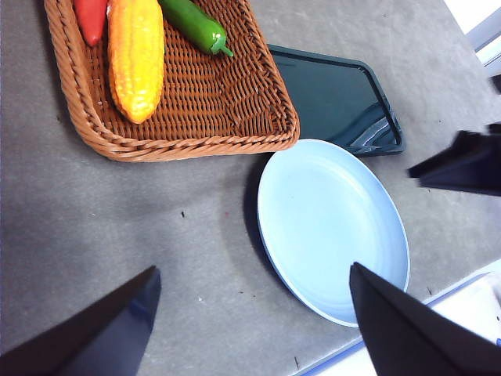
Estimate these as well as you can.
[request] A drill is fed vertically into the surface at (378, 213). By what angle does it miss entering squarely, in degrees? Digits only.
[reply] 36
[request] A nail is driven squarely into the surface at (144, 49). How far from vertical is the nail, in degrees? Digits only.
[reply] 8
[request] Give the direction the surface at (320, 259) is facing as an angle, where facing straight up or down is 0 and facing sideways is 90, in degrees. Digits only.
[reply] 1
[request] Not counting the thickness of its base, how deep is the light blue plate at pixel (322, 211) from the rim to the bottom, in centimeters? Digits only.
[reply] 2
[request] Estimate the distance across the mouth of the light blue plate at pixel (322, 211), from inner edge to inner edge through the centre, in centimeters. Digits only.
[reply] 19
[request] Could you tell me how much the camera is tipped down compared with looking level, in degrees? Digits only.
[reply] 50
